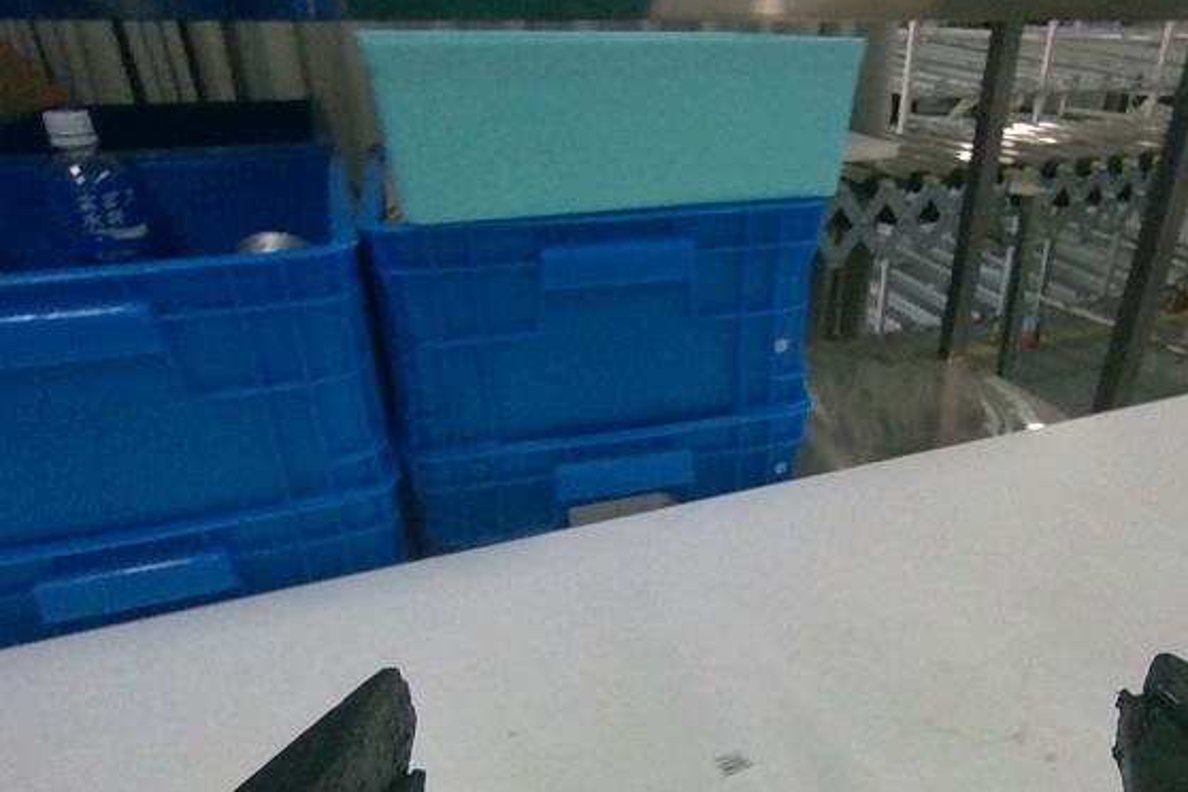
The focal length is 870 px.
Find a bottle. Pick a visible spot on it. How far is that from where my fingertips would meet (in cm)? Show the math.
Where the fingertips would meet: pixel (774, 701), depth ≈ 10.0 cm
Bottle: pixel (84, 177), depth ≈ 68.7 cm
Ahead = object depth - fingertip depth = 68.7 - 10.0 = 58.7 cm
Right of the fingertips ≈ -50.0 cm
Down from the fingertips ≈ -28.6 cm
Straight-line distance = √(ahead² + right² + down²) = √(58.7² + (-50.0)² + (-28.6)²) = 82.2 cm
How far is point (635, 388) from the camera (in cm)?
62.6
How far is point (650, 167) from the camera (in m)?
0.547
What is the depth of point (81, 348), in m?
0.444
